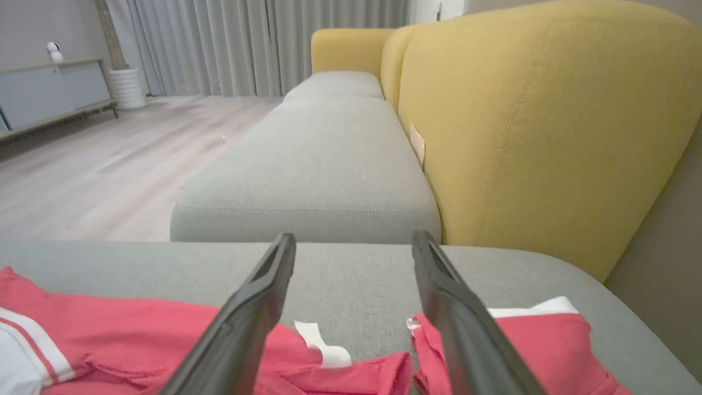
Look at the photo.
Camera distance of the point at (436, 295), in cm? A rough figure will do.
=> about 8 cm
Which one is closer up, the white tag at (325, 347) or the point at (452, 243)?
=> the white tag at (325, 347)
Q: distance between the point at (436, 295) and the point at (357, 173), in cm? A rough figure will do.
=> about 58 cm
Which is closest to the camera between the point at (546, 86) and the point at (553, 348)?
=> the point at (553, 348)
